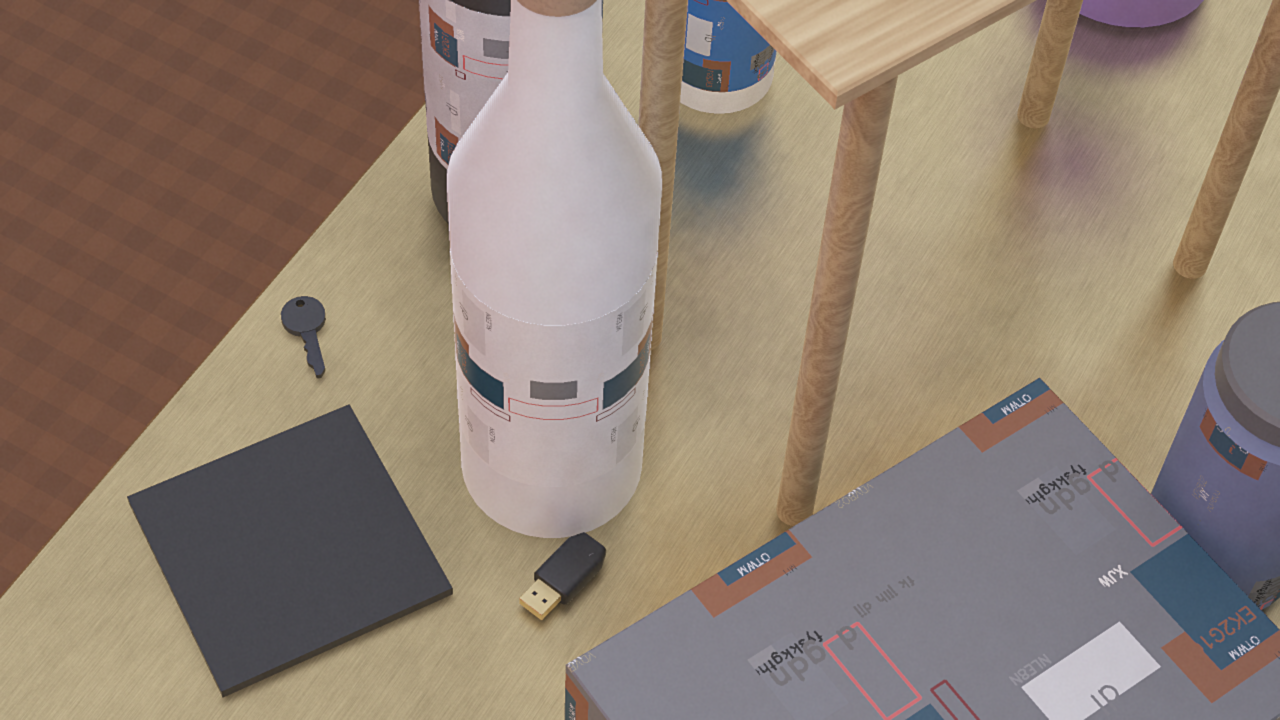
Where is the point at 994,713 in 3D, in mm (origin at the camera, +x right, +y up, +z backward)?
(128, -128, -817)

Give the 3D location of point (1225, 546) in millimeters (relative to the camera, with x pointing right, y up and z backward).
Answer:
(226, -72, -871)

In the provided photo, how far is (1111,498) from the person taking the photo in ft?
2.859

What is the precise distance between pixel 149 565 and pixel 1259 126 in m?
0.489

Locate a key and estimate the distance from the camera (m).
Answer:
(306, 327), 0.979 m

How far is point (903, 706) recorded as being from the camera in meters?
0.818

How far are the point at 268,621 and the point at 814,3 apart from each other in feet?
1.148

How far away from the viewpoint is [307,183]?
2070 millimetres

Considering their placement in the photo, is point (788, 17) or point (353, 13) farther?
point (353, 13)

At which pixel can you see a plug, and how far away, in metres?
(564, 574), 0.907 metres

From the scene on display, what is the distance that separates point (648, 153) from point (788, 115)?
28.5 cm

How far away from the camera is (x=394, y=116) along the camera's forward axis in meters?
2.119

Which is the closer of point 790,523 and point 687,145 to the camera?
point 790,523

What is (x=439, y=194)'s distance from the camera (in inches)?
39.75

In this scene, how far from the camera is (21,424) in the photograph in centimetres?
190.9

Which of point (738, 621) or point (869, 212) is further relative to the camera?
point (738, 621)

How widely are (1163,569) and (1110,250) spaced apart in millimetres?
214

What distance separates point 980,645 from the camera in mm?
833

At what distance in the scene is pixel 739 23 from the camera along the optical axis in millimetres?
1013
